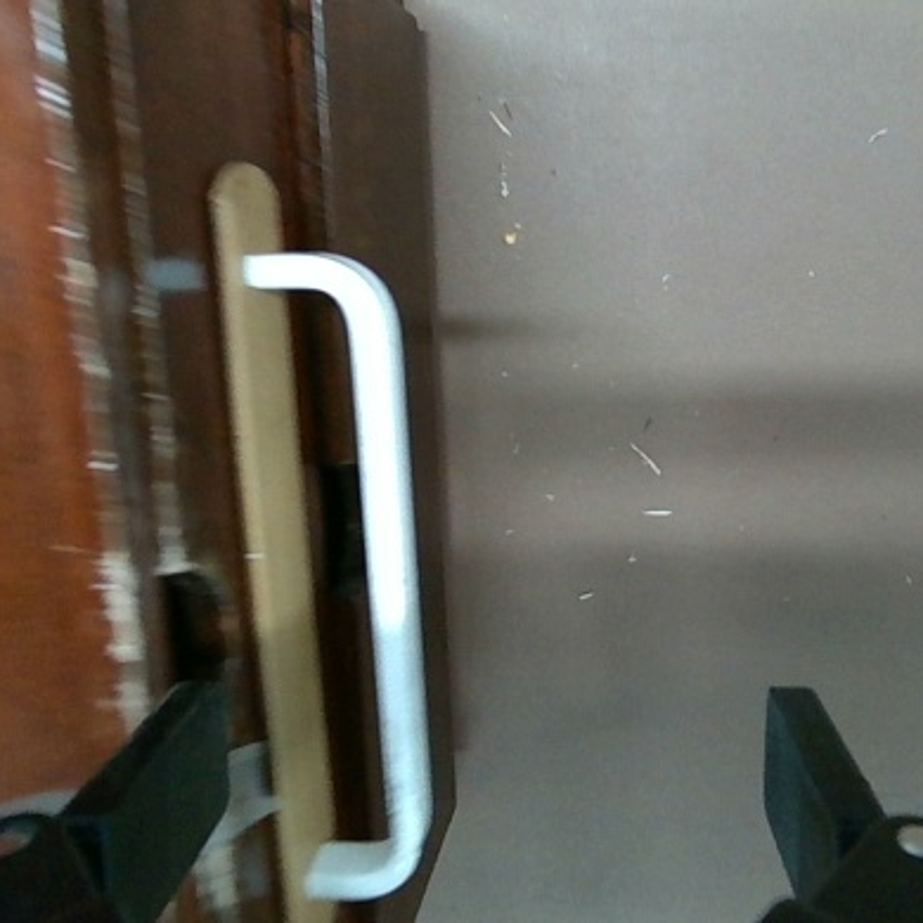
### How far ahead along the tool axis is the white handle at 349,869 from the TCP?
59 mm

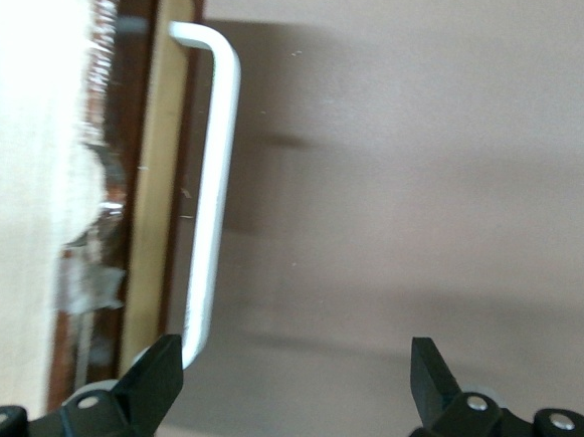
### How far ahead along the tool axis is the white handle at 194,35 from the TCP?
26 mm

